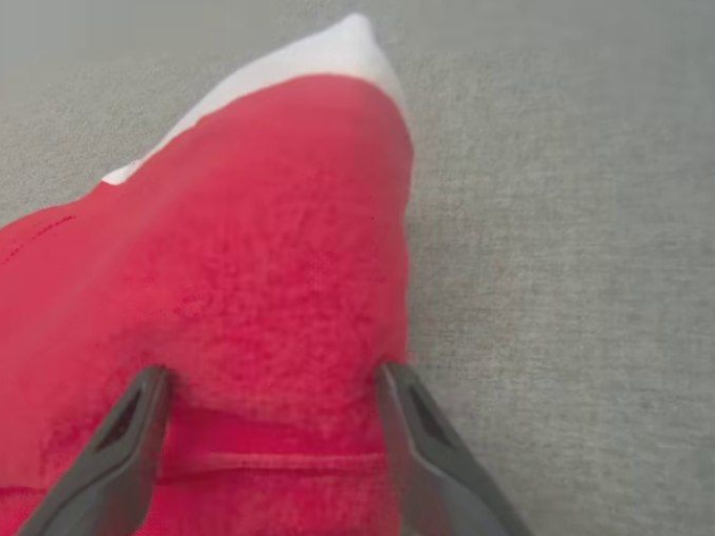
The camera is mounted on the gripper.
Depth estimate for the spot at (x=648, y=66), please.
The depth is 180 mm.

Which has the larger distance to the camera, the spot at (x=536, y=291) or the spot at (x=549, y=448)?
The spot at (x=536, y=291) is the farther one.

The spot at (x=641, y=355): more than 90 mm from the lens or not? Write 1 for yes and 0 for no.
1

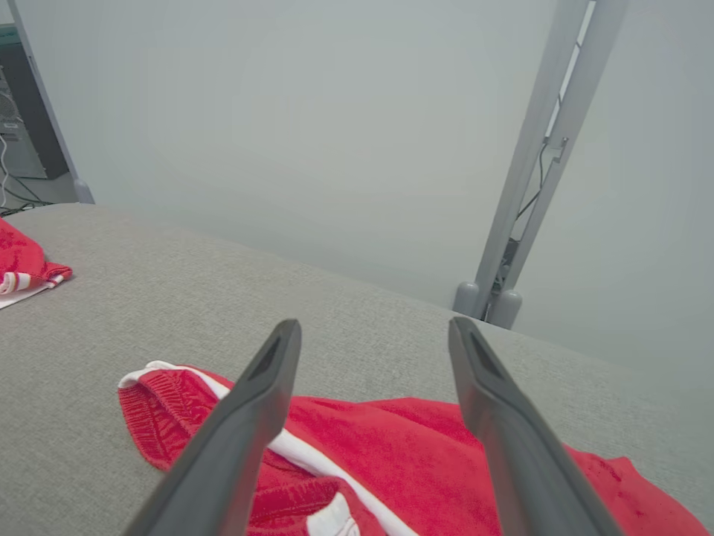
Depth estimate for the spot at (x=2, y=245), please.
The depth is 365 mm.

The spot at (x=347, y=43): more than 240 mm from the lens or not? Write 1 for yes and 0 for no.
1

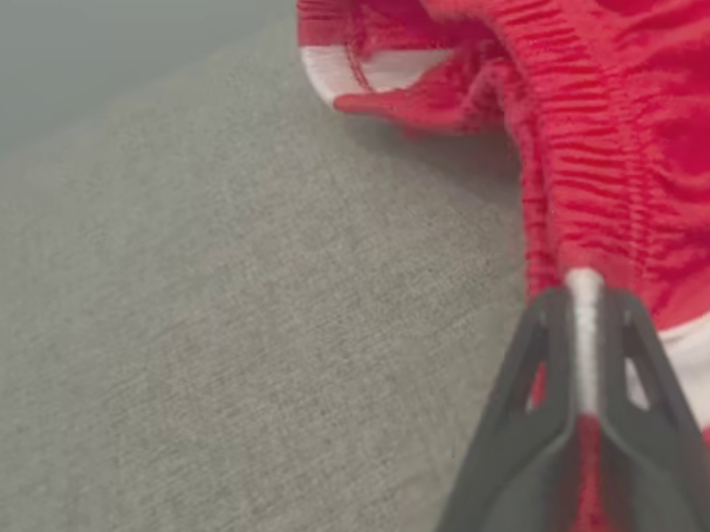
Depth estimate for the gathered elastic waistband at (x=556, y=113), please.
The depth is 125 mm.

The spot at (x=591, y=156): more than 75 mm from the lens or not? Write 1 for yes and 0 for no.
1

